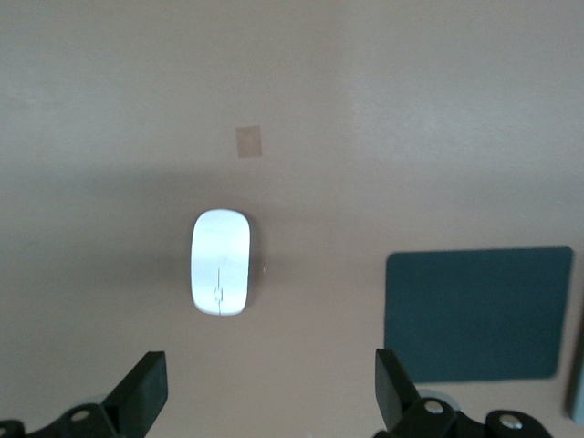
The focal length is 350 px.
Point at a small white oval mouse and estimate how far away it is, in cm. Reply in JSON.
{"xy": [220, 250], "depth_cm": 37.0}
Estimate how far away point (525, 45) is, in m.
0.34
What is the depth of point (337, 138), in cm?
35.5
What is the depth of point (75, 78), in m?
0.34
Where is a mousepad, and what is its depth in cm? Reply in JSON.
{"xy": [473, 315], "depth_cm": 40.1}
